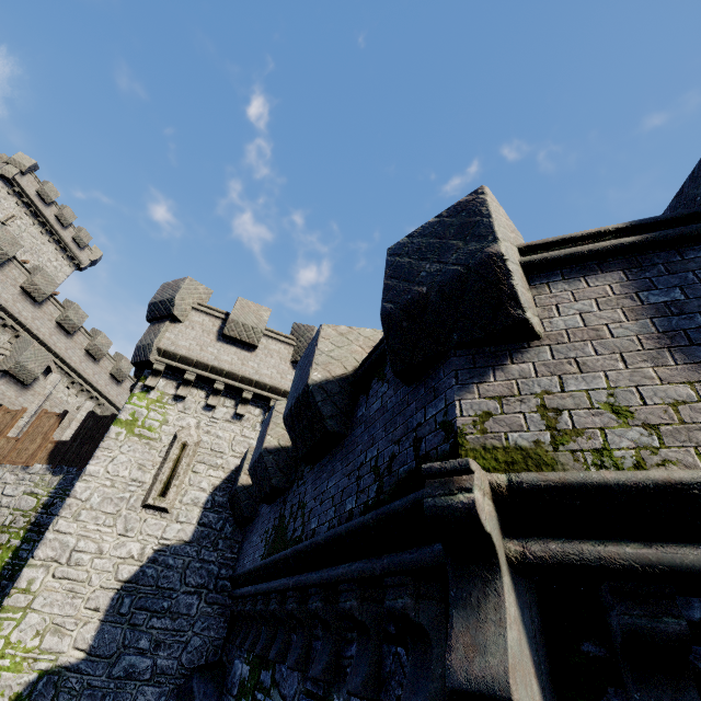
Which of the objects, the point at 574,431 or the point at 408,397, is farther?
the point at 408,397

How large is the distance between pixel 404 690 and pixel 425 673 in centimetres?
25

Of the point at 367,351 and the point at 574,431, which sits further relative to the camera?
the point at 367,351

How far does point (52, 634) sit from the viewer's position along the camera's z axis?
7723 mm

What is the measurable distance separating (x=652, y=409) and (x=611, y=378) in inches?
11.9

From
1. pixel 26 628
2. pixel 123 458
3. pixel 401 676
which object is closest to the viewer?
pixel 401 676

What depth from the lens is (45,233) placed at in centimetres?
3553

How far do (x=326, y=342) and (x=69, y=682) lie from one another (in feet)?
30.5

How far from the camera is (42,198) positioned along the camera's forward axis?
34531 mm

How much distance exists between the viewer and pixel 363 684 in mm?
3137

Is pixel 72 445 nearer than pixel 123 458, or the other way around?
pixel 123 458

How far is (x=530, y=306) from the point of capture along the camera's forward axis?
2973 mm

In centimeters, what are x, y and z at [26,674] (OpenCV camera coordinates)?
(-673, 673, 729)

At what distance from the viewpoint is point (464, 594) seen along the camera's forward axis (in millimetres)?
2084

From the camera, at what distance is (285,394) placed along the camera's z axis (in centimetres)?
1291

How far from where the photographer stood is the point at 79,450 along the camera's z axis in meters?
12.3

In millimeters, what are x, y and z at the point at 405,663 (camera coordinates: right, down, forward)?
(474, 2682, 3006)

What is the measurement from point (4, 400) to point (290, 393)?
1982 centimetres

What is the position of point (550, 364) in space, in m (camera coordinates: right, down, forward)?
(1.57, 0.11, 2.75)

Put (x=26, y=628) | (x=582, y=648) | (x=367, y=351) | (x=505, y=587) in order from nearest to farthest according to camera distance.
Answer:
(x=505, y=587), (x=582, y=648), (x=367, y=351), (x=26, y=628)

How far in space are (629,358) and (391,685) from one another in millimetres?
3365

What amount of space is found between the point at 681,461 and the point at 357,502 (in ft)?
9.07

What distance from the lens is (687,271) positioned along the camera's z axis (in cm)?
287
